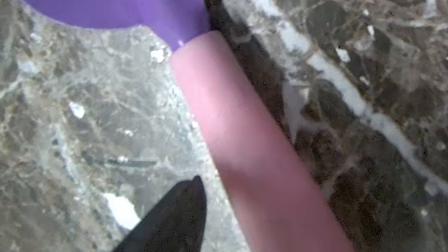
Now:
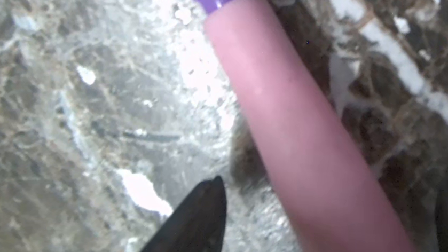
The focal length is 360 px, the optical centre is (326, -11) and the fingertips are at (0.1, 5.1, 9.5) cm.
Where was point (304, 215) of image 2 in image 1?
[254, 226]
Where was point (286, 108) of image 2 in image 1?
[236, 129]
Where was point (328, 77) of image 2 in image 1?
[282, 104]
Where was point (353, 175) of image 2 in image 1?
[297, 189]
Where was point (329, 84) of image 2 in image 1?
[283, 110]
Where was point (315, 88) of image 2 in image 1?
[264, 112]
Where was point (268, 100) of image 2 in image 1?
[221, 123]
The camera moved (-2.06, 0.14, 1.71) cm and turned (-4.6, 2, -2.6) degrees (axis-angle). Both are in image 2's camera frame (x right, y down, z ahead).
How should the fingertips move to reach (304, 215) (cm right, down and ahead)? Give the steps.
Match in image 1: (254, 226)
Lens distortion: small
Corrected for the turn = (254, 226) rotated by (4.6, -2, 2.6) degrees = (235, 185)
Parallax in x = 235 - 304 = -69 px
Pixels from centre = 235 - 326 = -91 px
Depth = (focal length * move right - pixels from centre * move ahead) / parallax = (360 * (-2.06) - (-91) * 1.71) / (-69) = (-741.6 - (-155.61)) / (-69) = -585.99 / (-69) = 8.5 cm
Right of the camera: about -0.5 cm
Down from the camera: about 5.0 cm
From the fingertips = (right, down, depth) - fingertips = (-0.5, 5.0, 8.5) - (0.1, 5.1, 9.5) = (-0.6, -0.1, -1.0) cm
Between the fingers? yes
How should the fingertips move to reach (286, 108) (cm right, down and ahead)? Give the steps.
Match in image 1: (236, 129)
Lens distortion: small
Corrected for the turn = (236, 129) rotated by (4.6, -2, 2.6) degrees = (220, 93)
Parallax in x = 220 - 286 = -66 px
Pixels from centre = 220 - 326 = -106 px
Depth = (focal length * move right - pixels from centre * move ahead) / parallax = (360 * (-2.06) - (-106) * 1.71) / (-66) = (-741.6 - (-181.26)) / (-66) = -560.34 / (-66) = 8.5 cm
Right of the camera: about -0.9 cm
Down from the camera: about 2.6 cm
From the fingertips = (right, down, depth) - fingertips = (-0.9, 2.6, 8.5) - (0.1, 5.1, 9.5) = (-1.0, -2.5, -1.0) cm
Between the fingers? no
